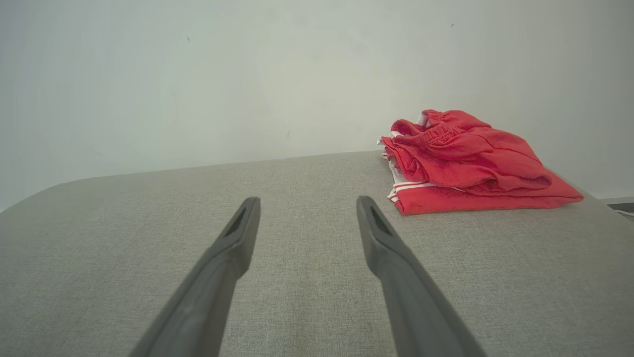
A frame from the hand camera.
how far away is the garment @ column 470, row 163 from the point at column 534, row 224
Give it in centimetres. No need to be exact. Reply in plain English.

They're about 9 centimeters apart.

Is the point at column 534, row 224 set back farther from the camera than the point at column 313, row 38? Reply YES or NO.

NO

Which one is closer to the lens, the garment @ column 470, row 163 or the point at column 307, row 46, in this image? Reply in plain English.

The garment @ column 470, row 163 is closer to the camera.

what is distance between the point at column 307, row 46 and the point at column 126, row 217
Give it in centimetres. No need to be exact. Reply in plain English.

They're about 45 centimeters apart.

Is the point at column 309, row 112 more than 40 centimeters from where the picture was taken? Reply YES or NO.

YES

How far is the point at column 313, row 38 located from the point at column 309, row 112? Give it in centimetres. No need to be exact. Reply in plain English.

Looks like 15 centimeters.

